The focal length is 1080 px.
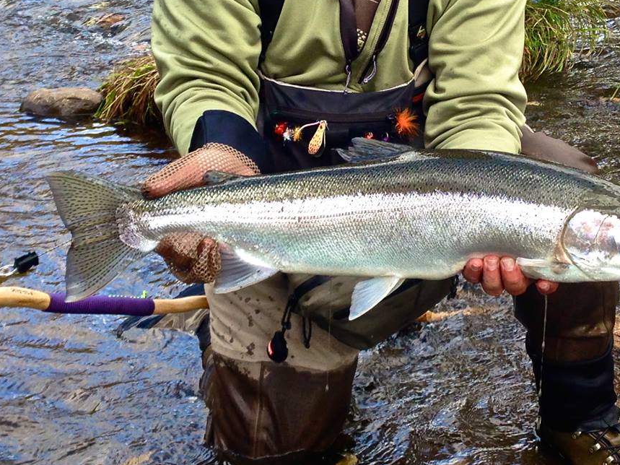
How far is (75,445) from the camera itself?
398cm

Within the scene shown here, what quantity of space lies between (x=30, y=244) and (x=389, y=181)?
267 centimetres

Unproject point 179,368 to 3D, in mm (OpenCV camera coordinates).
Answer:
(-527, 550, 4452)

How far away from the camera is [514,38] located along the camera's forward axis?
12.7 feet

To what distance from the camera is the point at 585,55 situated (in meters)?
7.54

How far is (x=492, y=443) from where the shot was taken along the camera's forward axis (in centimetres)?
393

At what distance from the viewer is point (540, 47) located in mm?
7178

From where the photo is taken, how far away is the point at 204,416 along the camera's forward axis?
4.14m

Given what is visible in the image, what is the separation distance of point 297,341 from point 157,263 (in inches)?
68.8

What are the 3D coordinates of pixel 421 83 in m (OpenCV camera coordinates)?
(0.41, -0.54, 3.91)

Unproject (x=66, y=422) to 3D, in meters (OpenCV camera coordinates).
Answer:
(-0.90, 0.70, 4.11)

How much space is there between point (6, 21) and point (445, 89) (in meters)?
5.92

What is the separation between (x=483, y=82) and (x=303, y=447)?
1.43 metres

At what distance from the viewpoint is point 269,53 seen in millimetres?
3803

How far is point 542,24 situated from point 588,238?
4437mm

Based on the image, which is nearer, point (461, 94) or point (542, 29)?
point (461, 94)

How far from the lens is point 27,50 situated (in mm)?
8203

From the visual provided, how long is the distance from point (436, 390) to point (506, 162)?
4.36 feet

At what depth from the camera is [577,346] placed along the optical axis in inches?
145

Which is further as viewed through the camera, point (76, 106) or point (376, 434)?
point (76, 106)

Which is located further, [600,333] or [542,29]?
[542,29]
